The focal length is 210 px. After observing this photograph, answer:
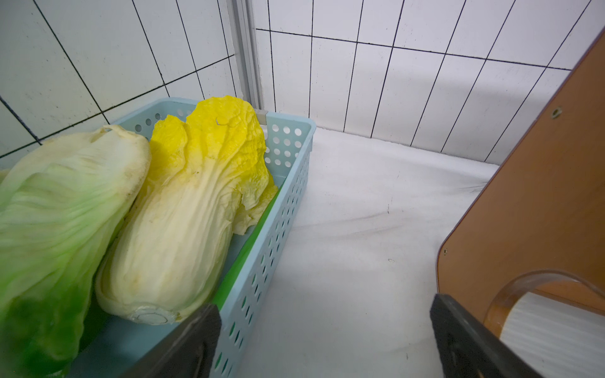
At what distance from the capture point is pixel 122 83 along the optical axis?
238 millimetres

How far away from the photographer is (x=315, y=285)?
20.0cm

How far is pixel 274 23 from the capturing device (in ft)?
1.187

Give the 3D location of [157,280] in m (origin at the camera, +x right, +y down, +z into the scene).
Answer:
(-0.091, 0.052, 0.128)

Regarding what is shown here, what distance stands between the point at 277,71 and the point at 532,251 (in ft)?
1.360

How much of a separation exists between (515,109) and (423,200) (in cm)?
20.7

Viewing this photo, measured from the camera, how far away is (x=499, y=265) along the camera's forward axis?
0.134 m

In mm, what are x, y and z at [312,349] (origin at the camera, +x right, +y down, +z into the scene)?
(4, 118, 165)

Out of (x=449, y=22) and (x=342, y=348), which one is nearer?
(x=342, y=348)

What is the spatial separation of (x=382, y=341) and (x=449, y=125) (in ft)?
1.125

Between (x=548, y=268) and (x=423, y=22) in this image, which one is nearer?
(x=548, y=268)

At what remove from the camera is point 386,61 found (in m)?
0.341

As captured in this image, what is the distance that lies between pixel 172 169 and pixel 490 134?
452 millimetres

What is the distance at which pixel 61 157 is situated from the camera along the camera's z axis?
0.469ft

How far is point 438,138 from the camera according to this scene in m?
0.381

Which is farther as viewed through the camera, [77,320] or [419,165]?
[419,165]

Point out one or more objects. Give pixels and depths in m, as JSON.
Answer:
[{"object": "light blue basket", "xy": [287, 183], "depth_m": 0.172}]

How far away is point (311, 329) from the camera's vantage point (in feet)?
0.571
